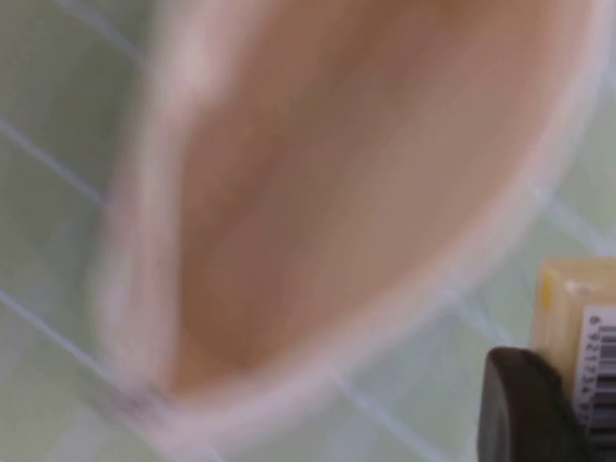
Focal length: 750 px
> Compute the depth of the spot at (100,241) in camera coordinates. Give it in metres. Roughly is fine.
around 0.28 meters
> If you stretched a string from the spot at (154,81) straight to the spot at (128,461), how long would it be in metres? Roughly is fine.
around 0.14 meters
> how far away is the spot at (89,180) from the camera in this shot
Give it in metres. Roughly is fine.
around 0.28 meters
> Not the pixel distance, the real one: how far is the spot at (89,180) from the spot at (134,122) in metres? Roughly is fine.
around 0.03 meters
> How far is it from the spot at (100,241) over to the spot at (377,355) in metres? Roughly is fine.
around 0.11 meters
